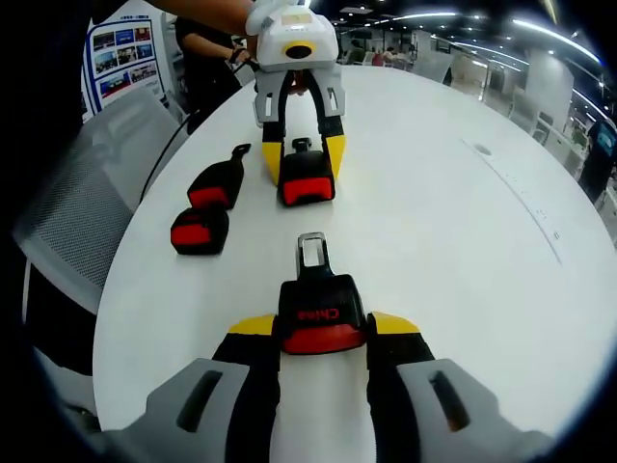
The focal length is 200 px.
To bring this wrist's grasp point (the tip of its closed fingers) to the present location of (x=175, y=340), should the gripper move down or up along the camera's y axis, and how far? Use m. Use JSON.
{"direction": "down", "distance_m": 0.028}

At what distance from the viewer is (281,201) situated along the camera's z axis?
20.9 centimetres

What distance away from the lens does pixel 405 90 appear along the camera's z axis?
582 mm

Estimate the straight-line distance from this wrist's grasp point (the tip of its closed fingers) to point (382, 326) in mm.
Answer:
48

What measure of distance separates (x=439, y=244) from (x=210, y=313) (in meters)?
0.201

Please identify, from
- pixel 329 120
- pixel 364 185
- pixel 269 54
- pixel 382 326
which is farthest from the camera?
pixel 364 185

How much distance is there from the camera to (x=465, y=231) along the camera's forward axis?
0.166 metres

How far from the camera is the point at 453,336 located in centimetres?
10.7

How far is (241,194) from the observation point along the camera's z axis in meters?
0.224

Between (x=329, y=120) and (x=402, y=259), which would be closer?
(x=402, y=259)

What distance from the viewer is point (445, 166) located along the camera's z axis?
24.1 centimetres

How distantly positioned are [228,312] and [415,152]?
306 millimetres

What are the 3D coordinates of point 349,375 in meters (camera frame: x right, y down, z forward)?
(0.021, 0.093, 0.102)

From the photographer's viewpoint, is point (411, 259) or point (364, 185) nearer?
point (411, 259)

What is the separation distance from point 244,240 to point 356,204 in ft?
0.371

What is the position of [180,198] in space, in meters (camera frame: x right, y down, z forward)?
(-0.185, -0.040, 0.235)

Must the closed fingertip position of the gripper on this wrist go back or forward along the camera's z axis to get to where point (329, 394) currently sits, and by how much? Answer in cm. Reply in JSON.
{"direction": "back", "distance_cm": 3.2}

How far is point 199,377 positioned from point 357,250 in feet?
0.467

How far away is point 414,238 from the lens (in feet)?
0.546

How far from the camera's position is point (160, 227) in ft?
0.659

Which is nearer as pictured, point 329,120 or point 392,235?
point 392,235

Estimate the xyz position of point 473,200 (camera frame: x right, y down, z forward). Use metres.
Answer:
(0.195, -0.034, 0.194)

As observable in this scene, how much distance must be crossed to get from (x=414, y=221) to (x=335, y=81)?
0.168 m

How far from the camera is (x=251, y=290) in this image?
146 millimetres

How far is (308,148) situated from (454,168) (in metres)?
0.218

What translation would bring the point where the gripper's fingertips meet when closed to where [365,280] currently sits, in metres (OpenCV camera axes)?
(0.034, -0.022, 0.020)

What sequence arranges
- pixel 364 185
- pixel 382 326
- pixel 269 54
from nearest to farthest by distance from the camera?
pixel 382 326
pixel 269 54
pixel 364 185
